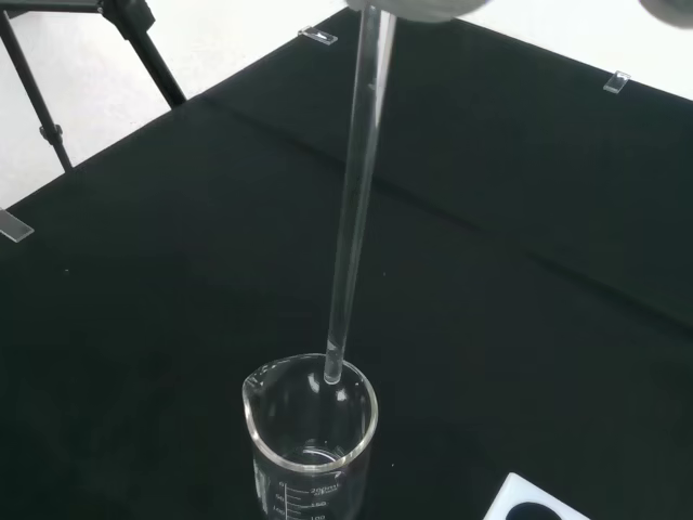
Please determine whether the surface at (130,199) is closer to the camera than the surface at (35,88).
Yes.

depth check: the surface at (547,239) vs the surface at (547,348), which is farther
The farther one is the surface at (547,239).

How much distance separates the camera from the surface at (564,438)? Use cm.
Around 44.7 centimeters.

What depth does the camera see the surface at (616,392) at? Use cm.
About 47.4 centimeters from the camera.

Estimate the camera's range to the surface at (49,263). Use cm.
It's 53.3 centimeters away.

